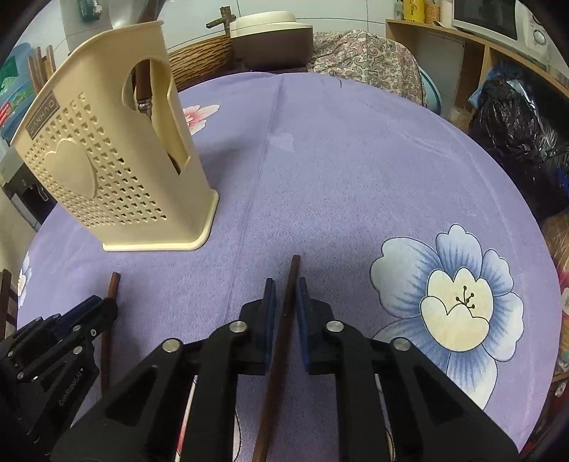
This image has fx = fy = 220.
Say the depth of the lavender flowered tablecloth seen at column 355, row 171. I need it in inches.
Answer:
The camera is 7.3in from the lavender flowered tablecloth seen at column 355, row 171.
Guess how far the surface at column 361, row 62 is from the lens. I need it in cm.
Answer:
It's roughly 45.8cm from the lens.
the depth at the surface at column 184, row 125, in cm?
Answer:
I'd say 12.7cm.
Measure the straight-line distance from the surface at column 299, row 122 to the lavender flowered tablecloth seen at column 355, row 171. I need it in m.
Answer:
It's about 0.110m.
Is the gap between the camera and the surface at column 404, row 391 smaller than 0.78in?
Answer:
no
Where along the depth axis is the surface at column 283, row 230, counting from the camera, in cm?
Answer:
It's 15.7cm away.
